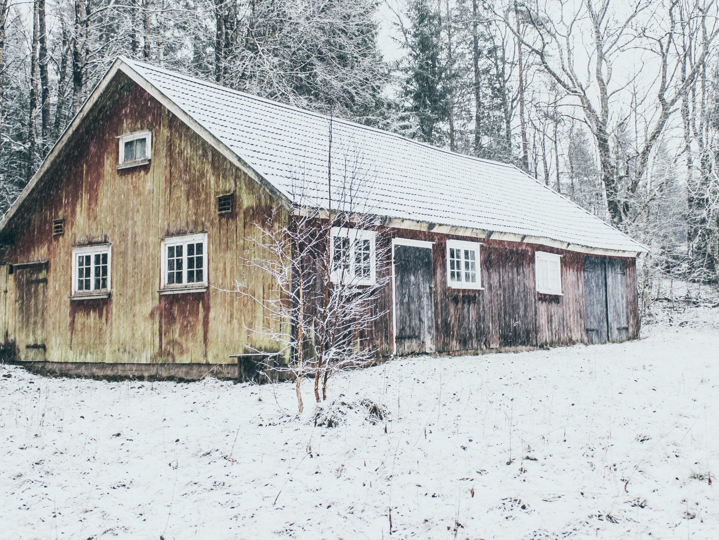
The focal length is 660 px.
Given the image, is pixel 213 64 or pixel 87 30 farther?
pixel 213 64

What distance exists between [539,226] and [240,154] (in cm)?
928

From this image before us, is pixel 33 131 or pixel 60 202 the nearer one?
pixel 60 202

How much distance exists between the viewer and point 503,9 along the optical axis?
26397 mm

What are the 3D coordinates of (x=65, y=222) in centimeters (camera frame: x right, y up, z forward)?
(-661, 109, 1580)

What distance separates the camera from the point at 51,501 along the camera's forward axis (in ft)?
22.3

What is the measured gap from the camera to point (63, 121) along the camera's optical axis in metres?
25.6

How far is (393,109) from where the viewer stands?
29.1 metres

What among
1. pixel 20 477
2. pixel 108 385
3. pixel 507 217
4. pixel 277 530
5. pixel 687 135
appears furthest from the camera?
pixel 687 135

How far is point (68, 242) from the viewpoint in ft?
51.5

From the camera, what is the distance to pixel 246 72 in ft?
75.7

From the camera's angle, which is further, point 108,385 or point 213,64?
point 213,64

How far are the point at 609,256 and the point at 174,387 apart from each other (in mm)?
13846

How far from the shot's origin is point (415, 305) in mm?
14465

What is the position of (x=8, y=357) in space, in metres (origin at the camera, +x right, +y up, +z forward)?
(-8.16, -2.04, 16.64)

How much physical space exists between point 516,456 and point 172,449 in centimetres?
397

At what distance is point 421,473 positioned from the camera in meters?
6.86

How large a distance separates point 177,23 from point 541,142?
20.9 meters

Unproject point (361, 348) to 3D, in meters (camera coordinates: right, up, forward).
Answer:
(0.08, -1.54, 13.28)

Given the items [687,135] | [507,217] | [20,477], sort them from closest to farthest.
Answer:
1. [20,477]
2. [507,217]
3. [687,135]

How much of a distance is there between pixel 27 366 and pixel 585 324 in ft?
47.7

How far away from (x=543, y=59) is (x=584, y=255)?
9.64m

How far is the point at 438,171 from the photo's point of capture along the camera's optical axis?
59.3 ft
